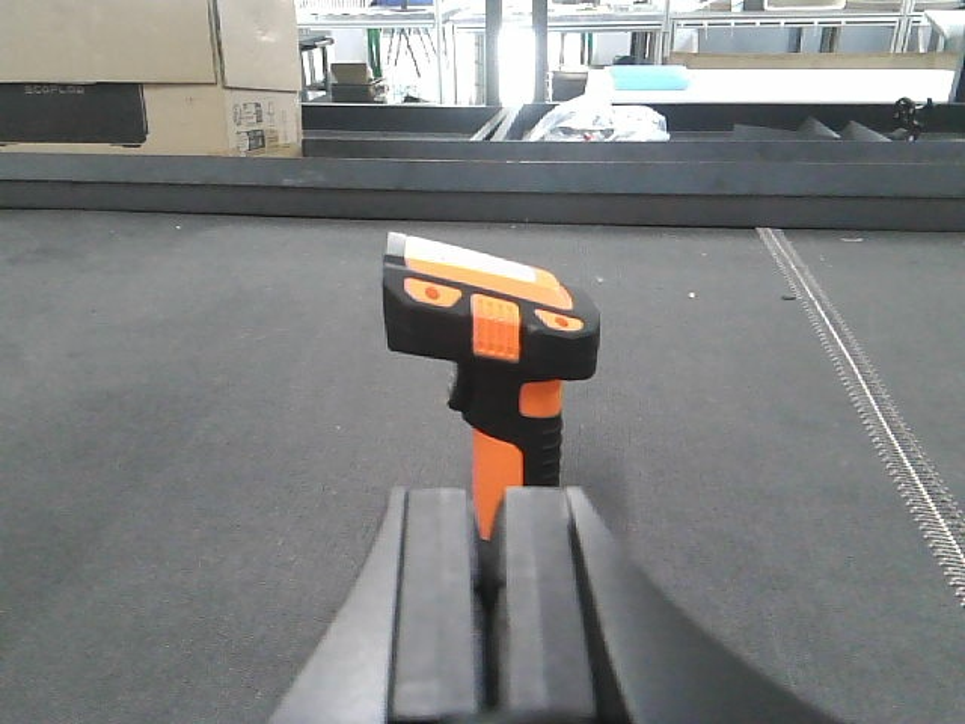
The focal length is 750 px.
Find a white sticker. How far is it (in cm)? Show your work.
Location: (424, 249)
Edge pixels: (406, 246), (534, 272)
Apparent span = sqrt((534 - 406)^2 + (272 - 246)^2) = 131 px
Real span: about 6.1 cm
Depth = focal length * real span / apparent span = 750 * 6.1 / 131 = 34.9 cm
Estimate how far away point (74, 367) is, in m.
0.633
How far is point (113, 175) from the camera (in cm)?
99.7
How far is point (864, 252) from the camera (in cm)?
82.7
